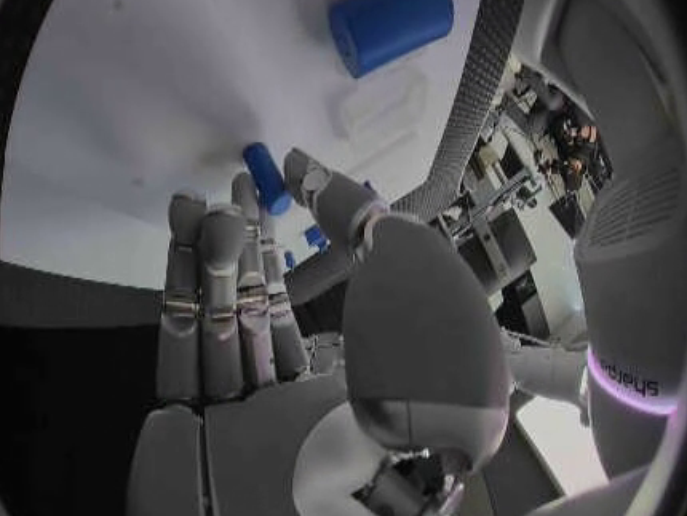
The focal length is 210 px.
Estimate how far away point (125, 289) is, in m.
0.19
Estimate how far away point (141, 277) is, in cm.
18.0
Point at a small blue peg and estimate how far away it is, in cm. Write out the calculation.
Location: (262, 174)
Endpoints: (253, 145), (280, 213)
Size in the image = √((280 - 253)² + (213 - 145)²) = 73 px
True size ≈ 4.1 cm
Depth = focal length × true size / size in the image = 210 × 4.1 / 73 = 11.8 cm
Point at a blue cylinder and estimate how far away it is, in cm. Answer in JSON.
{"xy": [392, 21], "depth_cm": 7.2}
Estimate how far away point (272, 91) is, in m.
0.11
